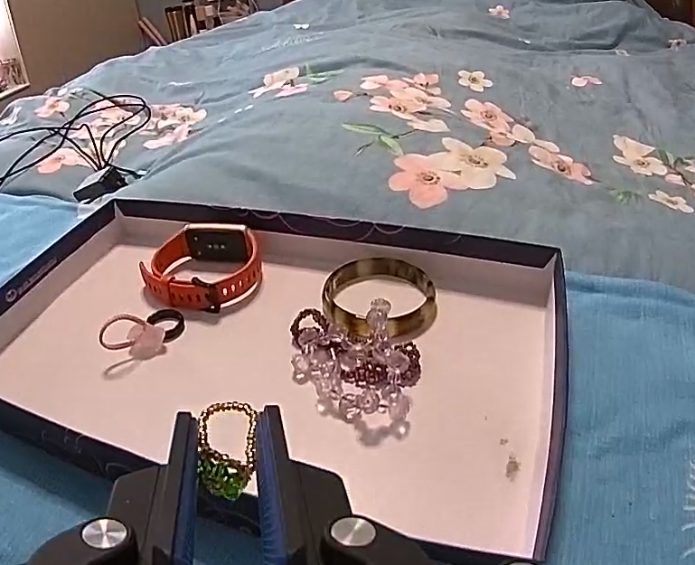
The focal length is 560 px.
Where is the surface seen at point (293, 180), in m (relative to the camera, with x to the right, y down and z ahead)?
(-0.054, -0.104, 0.560)

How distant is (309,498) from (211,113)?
91.9cm

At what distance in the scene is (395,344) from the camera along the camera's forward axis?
27.5 centimetres

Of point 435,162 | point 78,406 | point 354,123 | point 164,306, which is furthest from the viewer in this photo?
point 354,123

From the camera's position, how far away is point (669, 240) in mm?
488

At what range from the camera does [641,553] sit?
6.92 inches

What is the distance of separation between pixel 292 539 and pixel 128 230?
1.101 feet

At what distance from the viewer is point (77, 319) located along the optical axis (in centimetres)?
30.0

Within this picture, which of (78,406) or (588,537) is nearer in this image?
(588,537)

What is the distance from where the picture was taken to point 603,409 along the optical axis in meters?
0.24

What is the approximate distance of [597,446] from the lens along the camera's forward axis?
221 mm

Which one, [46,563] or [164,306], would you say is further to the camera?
[164,306]

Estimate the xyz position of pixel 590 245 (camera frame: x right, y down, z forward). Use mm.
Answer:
(221, -33, 465)

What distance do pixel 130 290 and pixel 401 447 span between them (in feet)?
0.64

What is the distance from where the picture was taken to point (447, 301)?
0.30 m

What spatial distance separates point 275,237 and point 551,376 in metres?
0.18

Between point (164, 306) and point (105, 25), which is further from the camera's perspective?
point (105, 25)

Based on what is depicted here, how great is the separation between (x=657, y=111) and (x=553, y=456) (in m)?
0.92

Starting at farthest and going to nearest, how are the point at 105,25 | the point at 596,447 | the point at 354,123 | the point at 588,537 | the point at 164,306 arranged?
1. the point at 105,25
2. the point at 354,123
3. the point at 164,306
4. the point at 596,447
5. the point at 588,537

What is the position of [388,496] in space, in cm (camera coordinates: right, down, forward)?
(1.8, 8.2, 20.6)

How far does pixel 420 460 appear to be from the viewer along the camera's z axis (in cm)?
22.0

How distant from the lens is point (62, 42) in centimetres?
221.0

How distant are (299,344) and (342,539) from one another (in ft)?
0.65
